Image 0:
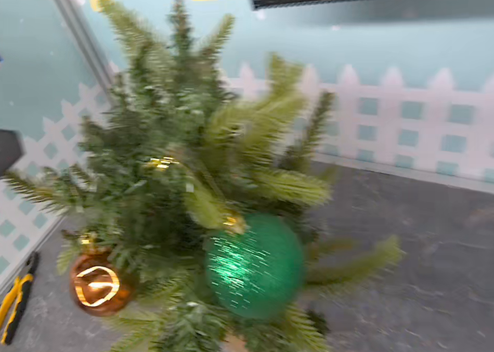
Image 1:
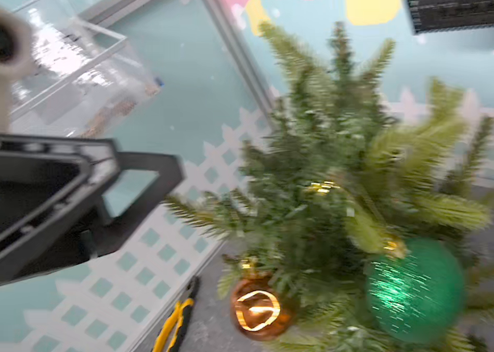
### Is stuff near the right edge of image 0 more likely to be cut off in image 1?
yes

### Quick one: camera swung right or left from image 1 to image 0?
right

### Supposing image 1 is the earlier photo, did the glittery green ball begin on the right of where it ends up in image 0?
yes

